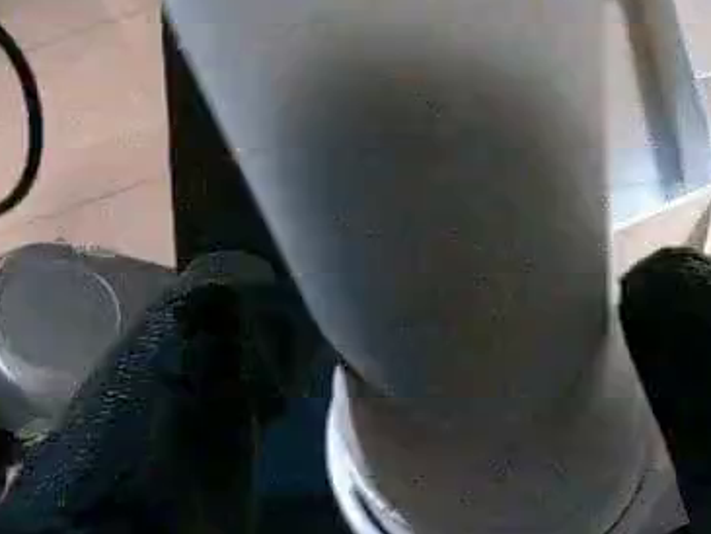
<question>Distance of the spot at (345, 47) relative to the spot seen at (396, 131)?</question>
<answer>about 0.4 inches</answer>
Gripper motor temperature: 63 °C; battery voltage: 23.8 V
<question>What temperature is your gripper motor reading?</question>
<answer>My gripper motor is reading 63 °C.</answer>
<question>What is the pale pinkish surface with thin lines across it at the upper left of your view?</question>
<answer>It looks like a tiled floor.</answer>
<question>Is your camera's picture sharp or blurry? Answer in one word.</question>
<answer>Blurry</answer>
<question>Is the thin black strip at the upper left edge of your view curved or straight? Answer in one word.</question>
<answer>Curved</answer>
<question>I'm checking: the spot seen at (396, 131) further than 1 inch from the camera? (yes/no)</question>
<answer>yes</answer>
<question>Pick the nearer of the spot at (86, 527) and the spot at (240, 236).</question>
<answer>the spot at (86, 527)</answer>
